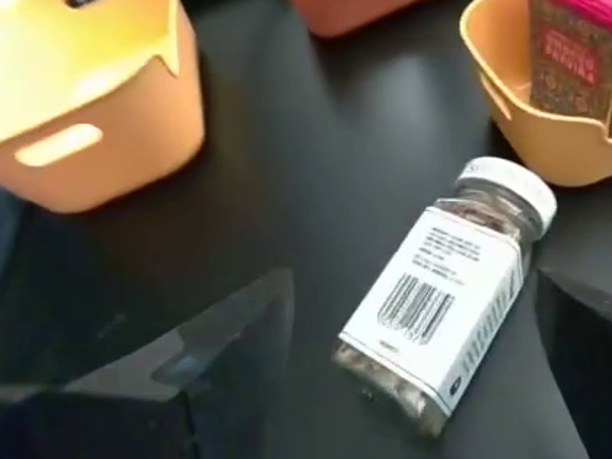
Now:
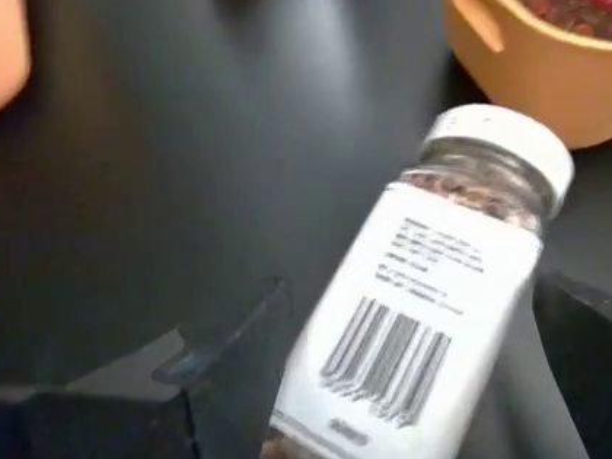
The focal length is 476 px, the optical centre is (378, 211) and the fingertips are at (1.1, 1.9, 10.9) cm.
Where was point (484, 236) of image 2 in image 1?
[482, 240]
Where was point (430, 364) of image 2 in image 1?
[440, 311]
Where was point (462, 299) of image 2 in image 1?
[464, 276]
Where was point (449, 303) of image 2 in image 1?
[456, 278]
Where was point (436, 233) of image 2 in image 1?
[451, 237]
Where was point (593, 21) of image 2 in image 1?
[585, 94]
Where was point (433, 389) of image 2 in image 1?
[440, 325]
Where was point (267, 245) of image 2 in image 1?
[354, 251]
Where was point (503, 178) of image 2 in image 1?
[503, 205]
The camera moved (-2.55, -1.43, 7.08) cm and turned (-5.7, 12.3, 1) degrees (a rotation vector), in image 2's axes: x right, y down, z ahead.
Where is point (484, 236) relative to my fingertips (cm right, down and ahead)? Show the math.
Match in image 1: (482, 240)
Lens distortion: small
With the camera's turn undone = (482, 240) rotated by (5.7, -12.3, -1) degrees = (378, 191)
Disparity in x = 378 - 484 = -106 px
Pixels from centre = 378 - 378 = 0 px
Depth = (focal length * move right - pixels from centre * move ahead) / disparity = (476 * (-2.55) - 0 * 7.08) / (-106) = (-1213.8 - 0) / (-106) = -1213.8 / (-106) = 11.5 cm
Right of the camera = (x - centre x) * depth / focal length = (484 - 378) * 11.5 / 476 = 2.6 cm
Down from the camera = (y - centre y) * depth / focal length = (236 - 211) * 11.5 / 476 = 0.6 cm
Offset = (right, down, depth) - fingertips = (2.6, 0.6, 11.5) - (1.1, 1.9, 10.9) = (1.5, -1.3, 0.6) cm
Would the fingertips close on that exact spot? maybe
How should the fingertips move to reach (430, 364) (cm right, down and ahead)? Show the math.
Match in image 1: (440, 311)
Lens distortion: small
With the camera's turn undone = (440, 311) rotated by (5.7, -12.3, -1) degrees = (338, 262)
Disparity in y = 262 - 364 = -102 px
Pixels from centre = 262 - 211 = 51 px
Depth = (focal length * move down - pixels from centre * move ahead) / disparity = (476 * (-1.43) - 51 * 7.08) / (-102) = (-680.68 - 361.08) / (-102) = -1041.76 / (-102) = 10.2 cm
Right of the camera = (x - centre x) * depth / focal length = (430 - 378) * 10.2 / 476 = 1.1 cm
Down from the camera = (y - centre y) * depth / focal length = (364 - 211) * 10.2 / 476 = 3.3 cm
Offset = (right, down, depth) - fingertips = (1.1, 3.3, 10.2) - (1.1, 1.9, 10.9) = (0.0, 1.4, -0.7) cm
Would the fingertips close on that exact spot? maybe
